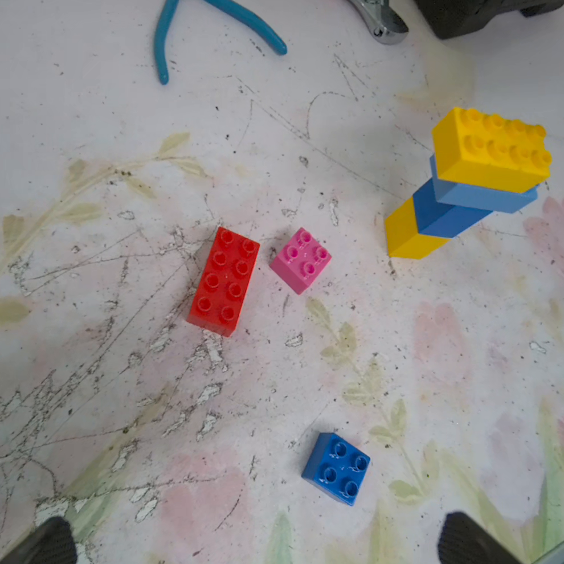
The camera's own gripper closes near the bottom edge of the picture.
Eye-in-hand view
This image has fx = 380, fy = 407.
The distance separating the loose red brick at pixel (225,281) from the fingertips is 18.0 cm.
